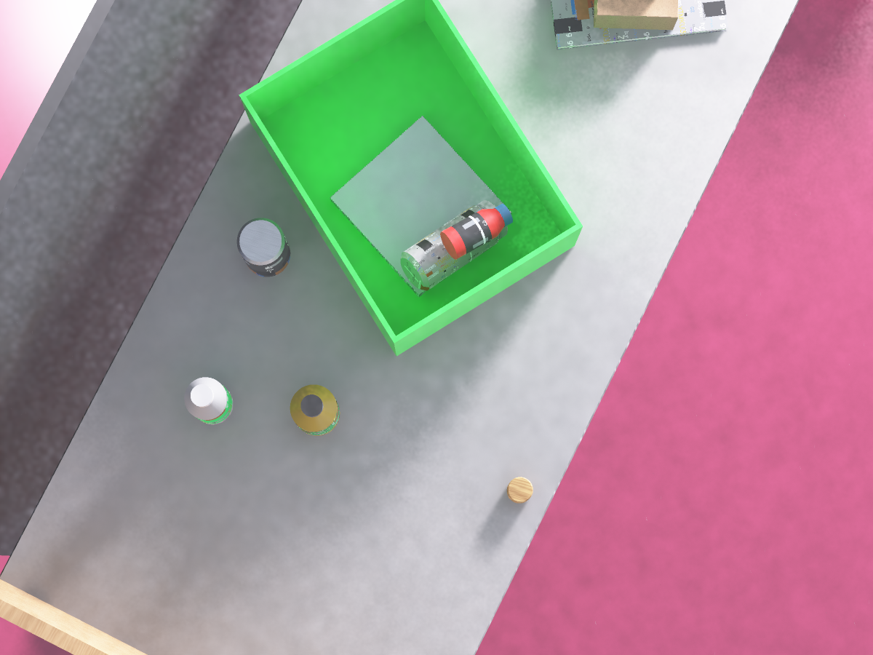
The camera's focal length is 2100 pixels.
Looking at this photo, what's the depth of the point at (152, 125)? Answer in m. 3.09
Give me the depth of the cylinder at pixel (519, 490). Answer in m. 2.92
How far is the point at (313, 191) from me, looking through this camera? Answer in m. 3.00
is the bottle at pixel (208, 400) closer than 4 m to the camera
Reply YES or NO. YES.
depth of the point at (409, 309)
Answer in m. 2.98
In three-dimensional space, how far apart are the box at pixel (410, 193) and the bottle at pixel (208, 400)? Answer in m. 0.43
